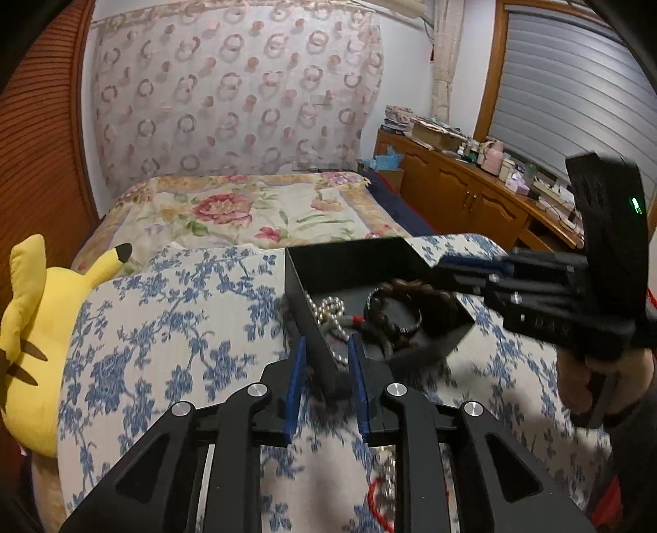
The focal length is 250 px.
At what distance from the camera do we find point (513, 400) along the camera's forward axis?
185 mm

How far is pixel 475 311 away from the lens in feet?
0.908

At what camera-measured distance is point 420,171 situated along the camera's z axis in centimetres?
164.6

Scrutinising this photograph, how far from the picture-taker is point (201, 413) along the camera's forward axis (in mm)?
65

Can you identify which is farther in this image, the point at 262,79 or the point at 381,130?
the point at 381,130

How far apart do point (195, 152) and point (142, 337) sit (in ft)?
6.212

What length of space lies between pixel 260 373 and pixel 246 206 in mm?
922

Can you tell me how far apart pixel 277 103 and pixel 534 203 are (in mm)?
1891

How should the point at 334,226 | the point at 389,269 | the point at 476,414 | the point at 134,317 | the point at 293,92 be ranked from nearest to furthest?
the point at 476,414
the point at 134,317
the point at 389,269
the point at 334,226
the point at 293,92

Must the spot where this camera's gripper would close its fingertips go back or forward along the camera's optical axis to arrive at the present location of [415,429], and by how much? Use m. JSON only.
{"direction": "back", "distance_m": 0.070}

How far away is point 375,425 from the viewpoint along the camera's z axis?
0.219 ft

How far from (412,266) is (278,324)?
147mm

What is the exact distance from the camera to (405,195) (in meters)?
1.851

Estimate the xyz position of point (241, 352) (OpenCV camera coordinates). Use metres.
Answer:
(-0.075, 0.063, 0.202)

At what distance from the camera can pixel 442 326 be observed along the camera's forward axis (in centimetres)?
22.0

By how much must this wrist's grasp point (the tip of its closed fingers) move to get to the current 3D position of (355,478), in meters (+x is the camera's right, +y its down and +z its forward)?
(0.019, 0.104, 0.004)

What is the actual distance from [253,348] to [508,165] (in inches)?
68.75

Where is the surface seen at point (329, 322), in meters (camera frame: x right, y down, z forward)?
(0.001, 0.040, 0.231)

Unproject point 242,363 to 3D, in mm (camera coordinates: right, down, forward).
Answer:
(-72, 71, 194)

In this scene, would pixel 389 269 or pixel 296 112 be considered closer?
pixel 389 269

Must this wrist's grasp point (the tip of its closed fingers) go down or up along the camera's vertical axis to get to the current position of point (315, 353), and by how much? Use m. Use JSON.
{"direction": "down", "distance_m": 0.020}

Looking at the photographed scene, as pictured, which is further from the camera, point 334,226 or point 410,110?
point 410,110

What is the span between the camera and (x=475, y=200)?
127.2cm

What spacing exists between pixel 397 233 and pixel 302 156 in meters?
1.369

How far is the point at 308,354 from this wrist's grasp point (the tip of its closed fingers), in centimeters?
8.3

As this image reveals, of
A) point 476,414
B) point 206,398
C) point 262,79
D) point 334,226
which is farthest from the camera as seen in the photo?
point 262,79

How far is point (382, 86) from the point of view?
1.681 meters
